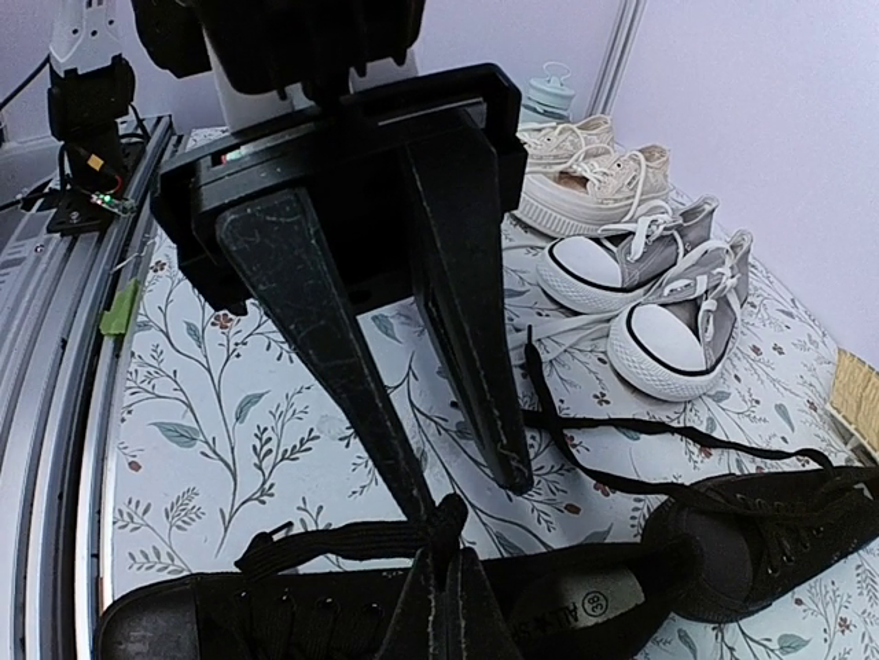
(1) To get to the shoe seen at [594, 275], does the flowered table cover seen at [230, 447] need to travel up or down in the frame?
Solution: up
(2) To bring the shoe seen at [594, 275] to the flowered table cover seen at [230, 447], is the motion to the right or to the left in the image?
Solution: left
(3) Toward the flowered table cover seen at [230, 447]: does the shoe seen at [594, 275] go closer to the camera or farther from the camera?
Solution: closer
